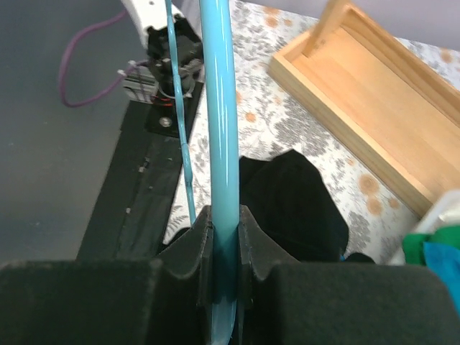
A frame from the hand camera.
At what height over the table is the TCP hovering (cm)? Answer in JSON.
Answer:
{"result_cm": 32.3}
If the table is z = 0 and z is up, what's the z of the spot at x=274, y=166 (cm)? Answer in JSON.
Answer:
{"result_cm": 7.4}
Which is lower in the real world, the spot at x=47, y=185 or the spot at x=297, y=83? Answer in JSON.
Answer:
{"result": "spot at x=47, y=185"}
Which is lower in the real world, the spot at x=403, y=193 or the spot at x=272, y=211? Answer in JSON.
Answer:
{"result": "spot at x=403, y=193"}
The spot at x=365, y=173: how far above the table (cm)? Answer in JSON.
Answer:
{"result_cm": 0.0}
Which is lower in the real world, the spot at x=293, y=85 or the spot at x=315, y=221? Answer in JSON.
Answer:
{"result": "spot at x=293, y=85"}
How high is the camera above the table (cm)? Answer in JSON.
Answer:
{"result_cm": 47.0}
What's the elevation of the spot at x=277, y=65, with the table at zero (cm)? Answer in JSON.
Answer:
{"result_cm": 4.1}
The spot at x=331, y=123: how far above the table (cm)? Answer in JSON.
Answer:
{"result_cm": 2.6}
